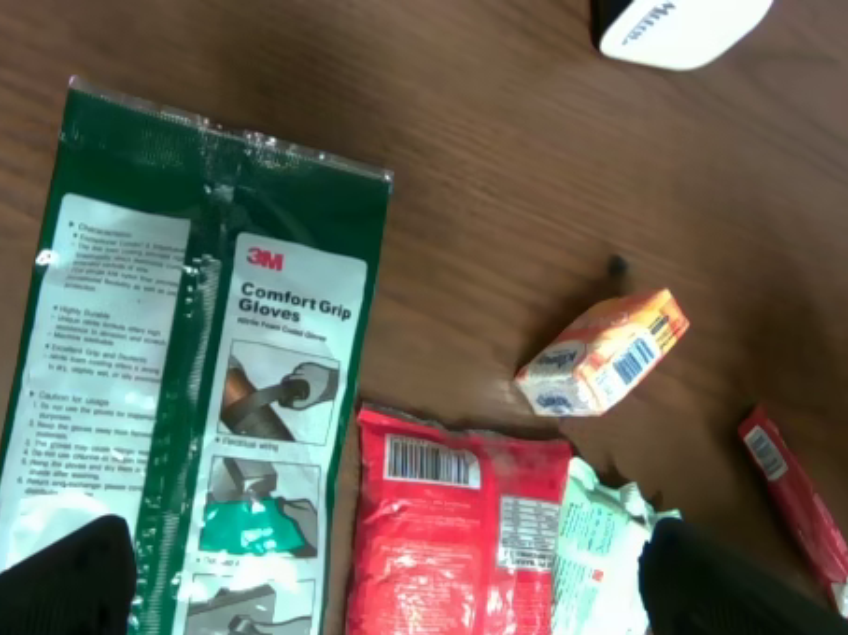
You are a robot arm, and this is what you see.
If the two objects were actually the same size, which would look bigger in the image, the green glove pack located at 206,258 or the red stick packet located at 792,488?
the green glove pack
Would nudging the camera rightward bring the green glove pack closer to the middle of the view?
no
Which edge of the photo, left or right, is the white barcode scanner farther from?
left
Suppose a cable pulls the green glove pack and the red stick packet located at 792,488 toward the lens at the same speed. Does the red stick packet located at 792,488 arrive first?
no
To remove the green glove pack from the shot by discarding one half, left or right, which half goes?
left
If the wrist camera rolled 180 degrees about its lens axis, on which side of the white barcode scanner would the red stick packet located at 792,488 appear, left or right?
left
